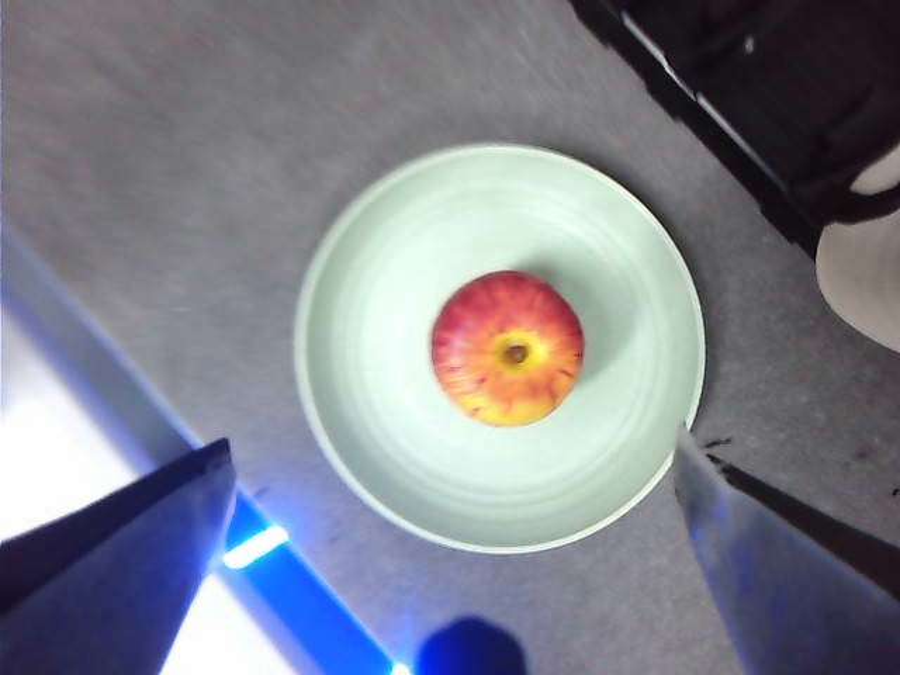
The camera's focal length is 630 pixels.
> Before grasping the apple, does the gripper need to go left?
No.
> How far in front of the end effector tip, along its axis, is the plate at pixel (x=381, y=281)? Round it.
8 inches.
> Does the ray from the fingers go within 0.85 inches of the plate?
No.
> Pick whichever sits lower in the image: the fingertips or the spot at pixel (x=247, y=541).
The spot at pixel (x=247, y=541).
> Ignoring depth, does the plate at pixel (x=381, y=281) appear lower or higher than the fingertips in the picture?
Higher.
